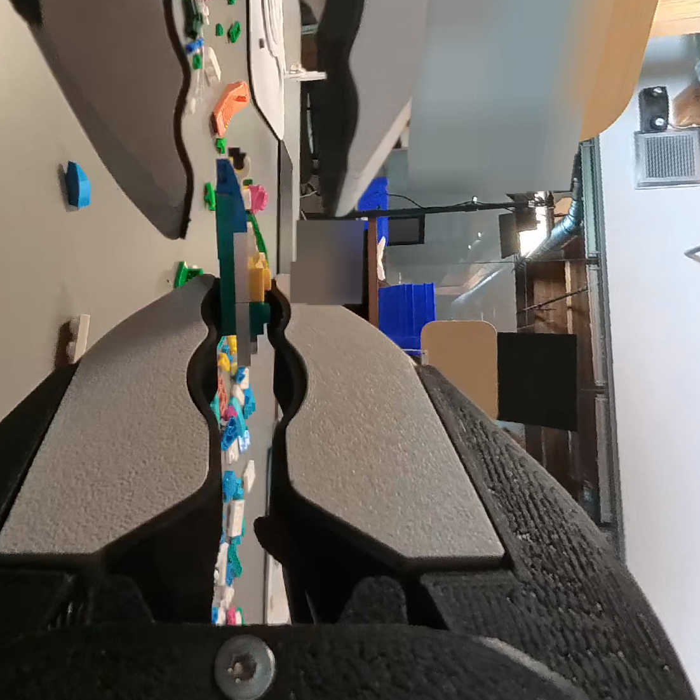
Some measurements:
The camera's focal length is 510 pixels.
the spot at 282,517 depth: 7.5 centimeters
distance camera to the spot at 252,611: 44.7 centimeters
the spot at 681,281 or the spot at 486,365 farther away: the spot at 681,281
